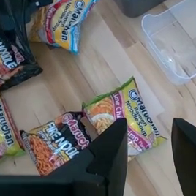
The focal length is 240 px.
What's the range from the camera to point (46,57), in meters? ~0.511 meters.
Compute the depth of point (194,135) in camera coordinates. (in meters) ~0.082 meters.
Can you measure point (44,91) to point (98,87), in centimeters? ~11.0 centimeters.
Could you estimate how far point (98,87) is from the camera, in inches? ~19.0 inches.
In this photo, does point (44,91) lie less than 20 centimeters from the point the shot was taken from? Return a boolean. False
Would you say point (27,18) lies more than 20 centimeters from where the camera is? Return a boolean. True
